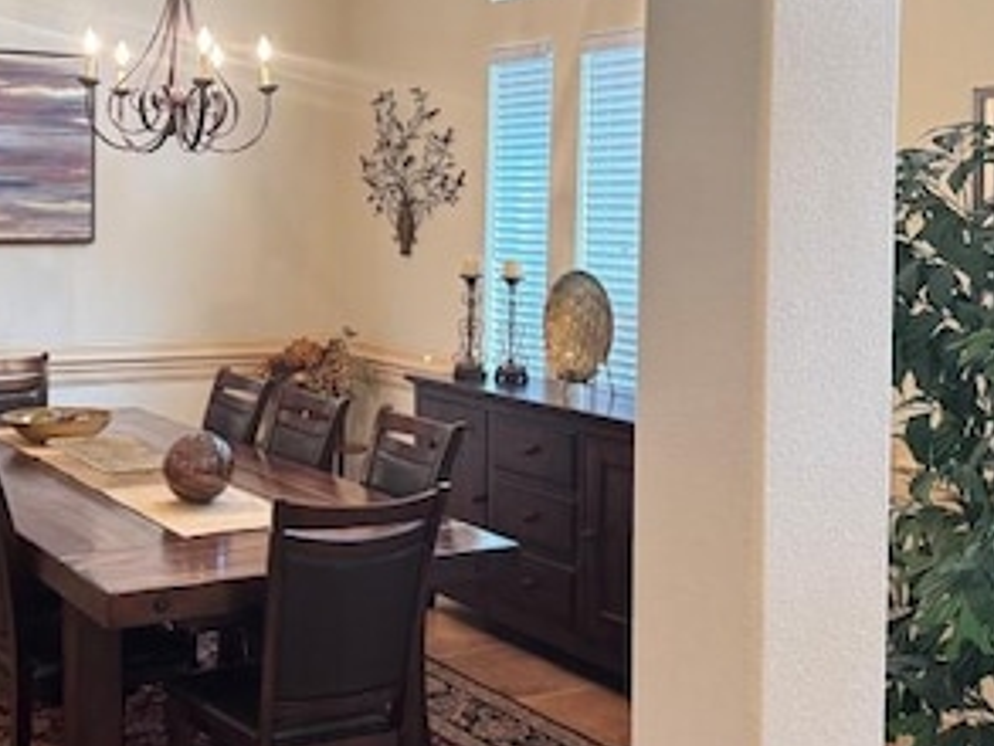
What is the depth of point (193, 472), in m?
3.910
